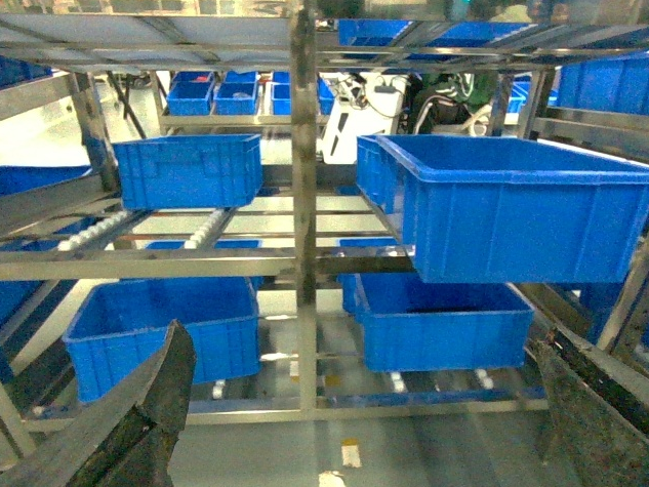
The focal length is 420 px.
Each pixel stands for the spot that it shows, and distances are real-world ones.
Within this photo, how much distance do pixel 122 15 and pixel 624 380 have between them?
2.407 feet

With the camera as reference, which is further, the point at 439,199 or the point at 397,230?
the point at 397,230

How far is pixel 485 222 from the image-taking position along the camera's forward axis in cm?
57.6

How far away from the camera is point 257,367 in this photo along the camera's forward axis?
3.429 feet

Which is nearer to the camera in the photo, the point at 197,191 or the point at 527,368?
the point at 197,191

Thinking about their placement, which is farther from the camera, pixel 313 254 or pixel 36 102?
pixel 36 102

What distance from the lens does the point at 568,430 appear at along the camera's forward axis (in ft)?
0.28

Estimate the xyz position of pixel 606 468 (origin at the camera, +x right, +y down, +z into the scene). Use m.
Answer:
(0.052, 0.041, 0.073)

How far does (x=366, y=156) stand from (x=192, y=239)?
1.871 ft

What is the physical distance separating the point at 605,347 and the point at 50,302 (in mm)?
1381

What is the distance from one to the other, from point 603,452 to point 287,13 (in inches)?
25.24

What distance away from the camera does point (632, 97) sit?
1.11 metres

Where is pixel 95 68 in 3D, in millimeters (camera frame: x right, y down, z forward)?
(-599, -461, 1103)

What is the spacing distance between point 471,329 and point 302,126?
676 millimetres

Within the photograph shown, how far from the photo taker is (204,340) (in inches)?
38.64

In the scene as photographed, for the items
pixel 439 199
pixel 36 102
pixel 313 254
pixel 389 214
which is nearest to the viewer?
pixel 439 199

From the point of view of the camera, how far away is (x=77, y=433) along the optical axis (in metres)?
0.07

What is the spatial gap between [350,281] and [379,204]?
1.070 feet

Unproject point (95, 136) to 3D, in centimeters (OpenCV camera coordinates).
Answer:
(-71.1, -33.3, 130.5)

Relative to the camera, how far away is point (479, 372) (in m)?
1.07

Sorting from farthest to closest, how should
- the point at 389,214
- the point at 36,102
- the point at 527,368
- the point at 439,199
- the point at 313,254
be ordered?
the point at 527,368
the point at 36,102
the point at 389,214
the point at 313,254
the point at 439,199

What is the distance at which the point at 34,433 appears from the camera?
3.183 feet

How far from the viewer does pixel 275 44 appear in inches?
32.49
